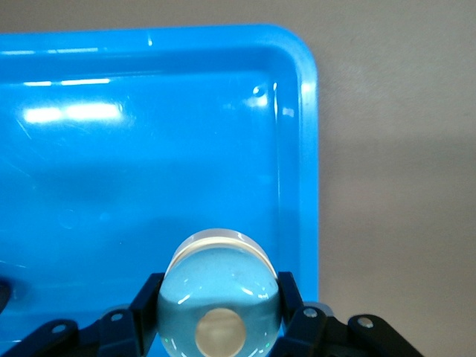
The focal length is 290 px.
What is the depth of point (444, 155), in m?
0.23
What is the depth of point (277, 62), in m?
0.20
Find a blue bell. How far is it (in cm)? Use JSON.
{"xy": [219, 297], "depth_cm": 11.9}
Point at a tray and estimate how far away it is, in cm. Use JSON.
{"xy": [306, 149], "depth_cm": 19.8}
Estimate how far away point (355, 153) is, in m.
0.23
